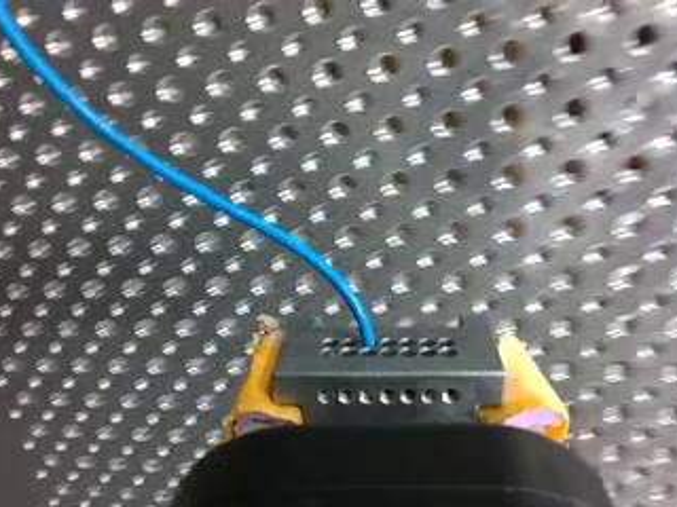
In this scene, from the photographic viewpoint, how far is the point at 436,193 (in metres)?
0.228

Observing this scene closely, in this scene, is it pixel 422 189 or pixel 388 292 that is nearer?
pixel 422 189

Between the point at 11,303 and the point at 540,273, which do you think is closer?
the point at 540,273

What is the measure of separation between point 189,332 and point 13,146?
10.3 centimetres

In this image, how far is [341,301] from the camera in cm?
25.8

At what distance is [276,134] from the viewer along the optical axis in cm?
23.7

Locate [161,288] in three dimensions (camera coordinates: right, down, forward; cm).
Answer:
(-7.6, 1.5, 27.9)

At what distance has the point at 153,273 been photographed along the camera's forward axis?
0.277m

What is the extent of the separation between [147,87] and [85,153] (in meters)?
0.042

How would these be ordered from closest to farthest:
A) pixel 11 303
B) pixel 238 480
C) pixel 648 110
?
1. pixel 238 480
2. pixel 648 110
3. pixel 11 303

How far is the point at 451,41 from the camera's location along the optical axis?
205 mm

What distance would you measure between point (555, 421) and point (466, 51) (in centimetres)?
13.4

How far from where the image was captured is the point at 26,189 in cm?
27.4

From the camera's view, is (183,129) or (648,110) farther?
(183,129)

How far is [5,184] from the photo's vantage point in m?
0.277

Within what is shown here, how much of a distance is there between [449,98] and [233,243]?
0.341 feet

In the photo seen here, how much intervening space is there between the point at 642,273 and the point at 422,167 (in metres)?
0.087

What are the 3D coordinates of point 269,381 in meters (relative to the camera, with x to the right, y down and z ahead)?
(-0.013, 0.024, 0.119)

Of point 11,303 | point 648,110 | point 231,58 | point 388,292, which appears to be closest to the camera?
point 648,110

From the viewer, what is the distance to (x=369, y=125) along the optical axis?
22.5cm

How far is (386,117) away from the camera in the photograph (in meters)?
0.222

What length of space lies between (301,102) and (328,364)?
13.7 centimetres

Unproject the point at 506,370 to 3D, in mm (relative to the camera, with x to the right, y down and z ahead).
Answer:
(32, 22, 118)
